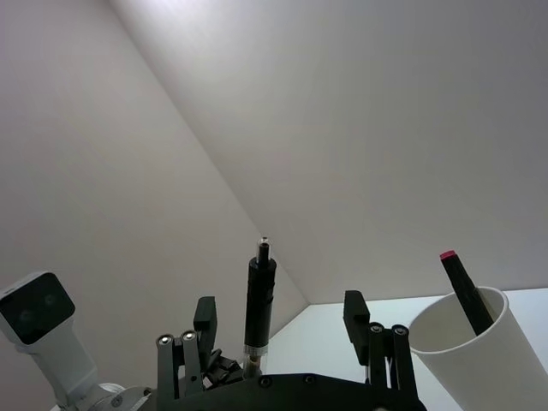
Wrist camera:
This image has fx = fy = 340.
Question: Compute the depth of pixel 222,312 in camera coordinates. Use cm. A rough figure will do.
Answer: It's roughly 89 centimeters from the lens.

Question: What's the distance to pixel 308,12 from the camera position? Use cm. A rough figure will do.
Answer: Roughly 50 centimeters.

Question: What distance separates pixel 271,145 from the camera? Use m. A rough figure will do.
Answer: Approximately 0.74 meters.

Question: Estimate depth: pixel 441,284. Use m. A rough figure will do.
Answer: Depth: 0.58 meters.

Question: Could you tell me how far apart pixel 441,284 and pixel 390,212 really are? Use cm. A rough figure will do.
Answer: ~15 centimeters

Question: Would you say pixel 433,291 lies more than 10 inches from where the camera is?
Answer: yes

